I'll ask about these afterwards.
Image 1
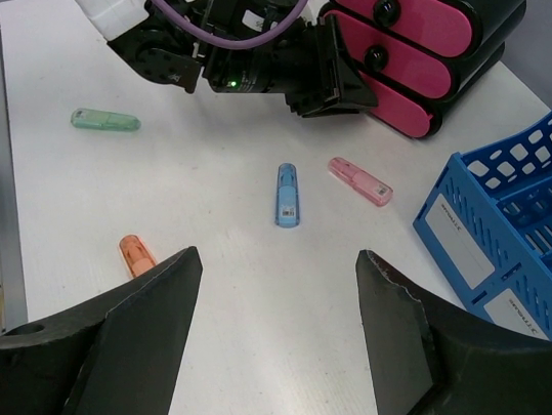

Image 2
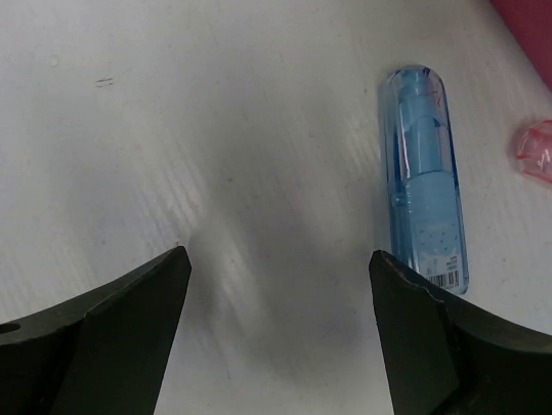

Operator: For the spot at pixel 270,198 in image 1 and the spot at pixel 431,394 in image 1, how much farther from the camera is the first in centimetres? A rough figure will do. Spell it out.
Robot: Forty centimetres
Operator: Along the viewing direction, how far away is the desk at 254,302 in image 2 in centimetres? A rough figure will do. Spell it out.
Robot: Sixteen centimetres
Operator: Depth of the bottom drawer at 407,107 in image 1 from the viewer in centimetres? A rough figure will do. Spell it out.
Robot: Forty-eight centimetres
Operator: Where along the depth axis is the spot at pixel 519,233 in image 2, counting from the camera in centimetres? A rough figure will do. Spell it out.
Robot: Fifteen centimetres
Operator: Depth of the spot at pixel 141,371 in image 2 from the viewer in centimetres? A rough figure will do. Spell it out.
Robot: Eleven centimetres
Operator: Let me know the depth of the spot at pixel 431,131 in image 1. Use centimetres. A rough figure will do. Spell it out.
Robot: Forty-nine centimetres
